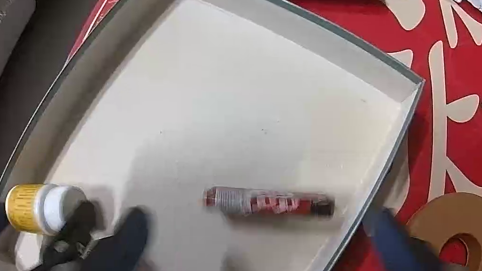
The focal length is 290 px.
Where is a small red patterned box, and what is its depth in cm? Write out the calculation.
Location: (270, 201)
Edge pixels: (202, 200), (334, 208)
Size in pixels = √((334 − 202)² + (208 − 200)²) = 132 px
Actual size ≈ 7.7 cm
Depth = focal length × actual size ÷ size in pixels = 290 × 7.7 ÷ 132 = 16.9 cm
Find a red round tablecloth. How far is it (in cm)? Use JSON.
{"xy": [461, 70], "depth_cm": 18.7}
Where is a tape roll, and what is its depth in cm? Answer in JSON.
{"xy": [463, 240], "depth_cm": 14.7}
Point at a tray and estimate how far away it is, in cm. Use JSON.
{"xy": [234, 120], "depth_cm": 18.3}
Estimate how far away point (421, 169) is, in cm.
16.9
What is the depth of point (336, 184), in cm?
16.9
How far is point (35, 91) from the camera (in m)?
0.699
